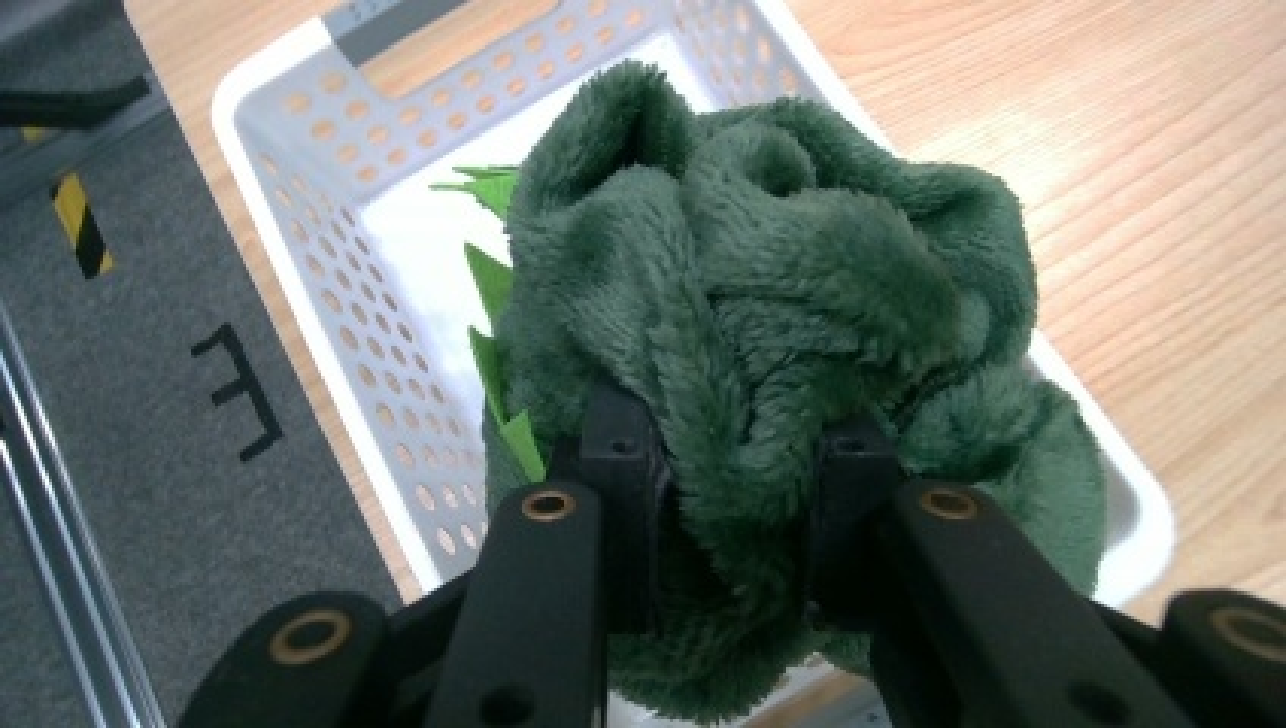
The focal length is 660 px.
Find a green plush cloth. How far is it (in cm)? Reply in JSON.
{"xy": [777, 274], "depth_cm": 7.6}
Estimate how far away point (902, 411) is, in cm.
9.0
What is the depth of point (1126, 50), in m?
0.263
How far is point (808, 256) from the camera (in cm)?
7.6
